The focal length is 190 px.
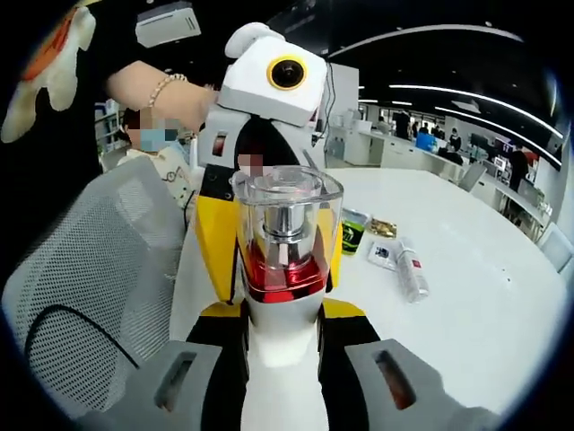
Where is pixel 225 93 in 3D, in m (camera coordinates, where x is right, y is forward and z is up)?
(-0.041, 0.110, 0.087)

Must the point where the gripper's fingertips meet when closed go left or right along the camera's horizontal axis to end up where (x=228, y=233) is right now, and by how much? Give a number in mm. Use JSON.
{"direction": "left", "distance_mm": 38}

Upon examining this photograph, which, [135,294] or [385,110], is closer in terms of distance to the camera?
[135,294]

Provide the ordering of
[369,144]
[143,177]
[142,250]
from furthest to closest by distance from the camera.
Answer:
[369,144] → [143,177] → [142,250]

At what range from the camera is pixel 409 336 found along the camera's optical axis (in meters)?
0.15

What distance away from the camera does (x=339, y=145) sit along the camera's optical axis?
3.89m

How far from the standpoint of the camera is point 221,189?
0.323 ft

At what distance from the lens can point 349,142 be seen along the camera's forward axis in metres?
3.52

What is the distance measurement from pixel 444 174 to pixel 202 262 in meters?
3.25

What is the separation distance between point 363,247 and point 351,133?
3746 millimetres

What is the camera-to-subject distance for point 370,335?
6.3 centimetres

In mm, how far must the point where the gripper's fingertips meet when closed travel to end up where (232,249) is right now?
67

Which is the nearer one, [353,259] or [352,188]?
[353,259]

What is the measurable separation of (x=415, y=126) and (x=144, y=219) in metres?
5.78

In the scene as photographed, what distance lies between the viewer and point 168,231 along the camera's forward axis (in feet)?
1.03

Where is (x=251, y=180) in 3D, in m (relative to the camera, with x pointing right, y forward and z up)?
(-0.013, 0.073, 0.014)

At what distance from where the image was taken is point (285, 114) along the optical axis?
13.3 cm

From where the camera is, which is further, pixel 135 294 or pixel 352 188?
pixel 352 188

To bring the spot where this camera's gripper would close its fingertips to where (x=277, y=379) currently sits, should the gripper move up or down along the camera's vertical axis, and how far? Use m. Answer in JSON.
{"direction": "down", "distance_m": 0.097}

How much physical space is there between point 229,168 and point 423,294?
256 millimetres

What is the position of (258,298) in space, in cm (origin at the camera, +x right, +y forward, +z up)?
(-1.1, 7.8, -3.6)

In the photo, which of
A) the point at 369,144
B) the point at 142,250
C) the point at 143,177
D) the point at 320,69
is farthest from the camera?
the point at 369,144

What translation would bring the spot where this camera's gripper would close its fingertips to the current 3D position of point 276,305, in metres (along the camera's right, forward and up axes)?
(-0.015, -0.050, 0.016)

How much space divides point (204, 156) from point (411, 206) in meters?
0.53

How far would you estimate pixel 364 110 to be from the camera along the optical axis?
465.7 cm

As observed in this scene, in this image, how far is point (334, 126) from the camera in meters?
3.90
